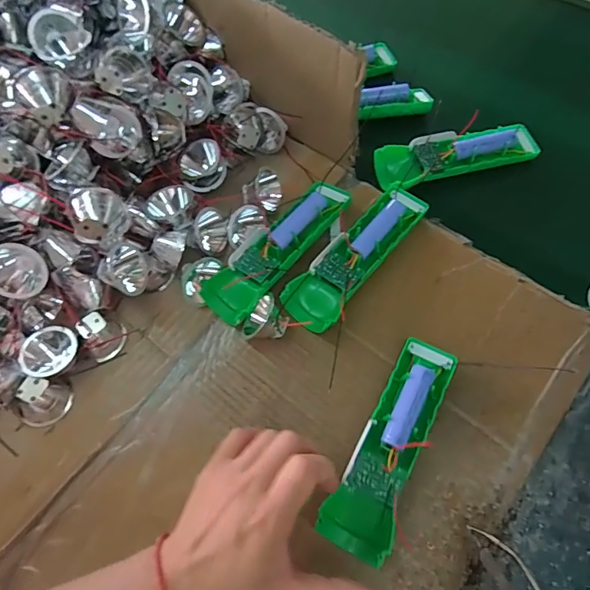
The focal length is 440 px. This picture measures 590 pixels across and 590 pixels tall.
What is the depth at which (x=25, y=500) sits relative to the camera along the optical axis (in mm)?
328

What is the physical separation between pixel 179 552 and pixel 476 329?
0.28 metres

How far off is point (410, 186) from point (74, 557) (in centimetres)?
41.2

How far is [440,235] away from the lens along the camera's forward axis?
405mm

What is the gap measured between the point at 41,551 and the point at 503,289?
0.41 metres

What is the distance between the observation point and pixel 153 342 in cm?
38.3

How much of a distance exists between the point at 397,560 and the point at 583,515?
0.453 ft

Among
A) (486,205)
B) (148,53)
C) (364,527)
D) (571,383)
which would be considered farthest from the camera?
(486,205)

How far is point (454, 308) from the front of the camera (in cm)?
38.1

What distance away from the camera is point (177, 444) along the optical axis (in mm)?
353

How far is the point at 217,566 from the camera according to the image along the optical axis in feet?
0.81

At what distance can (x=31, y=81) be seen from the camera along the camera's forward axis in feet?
1.08

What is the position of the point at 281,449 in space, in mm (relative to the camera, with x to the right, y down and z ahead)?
(-9, 95, 272)

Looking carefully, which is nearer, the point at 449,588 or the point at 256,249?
the point at 449,588

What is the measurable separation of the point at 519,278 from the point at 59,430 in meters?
0.40

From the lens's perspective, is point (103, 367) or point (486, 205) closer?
point (103, 367)

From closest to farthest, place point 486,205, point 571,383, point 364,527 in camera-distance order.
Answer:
point 364,527 → point 571,383 → point 486,205

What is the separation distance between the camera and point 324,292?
1.265ft

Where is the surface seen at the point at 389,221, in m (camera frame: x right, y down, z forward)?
(0.084, -0.065, 0.395)

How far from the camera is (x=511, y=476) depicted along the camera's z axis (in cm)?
32.4

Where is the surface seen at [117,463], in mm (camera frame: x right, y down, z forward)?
(-138, 131, 346)

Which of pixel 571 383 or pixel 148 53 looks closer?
pixel 571 383

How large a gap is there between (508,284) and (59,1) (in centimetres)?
45.5
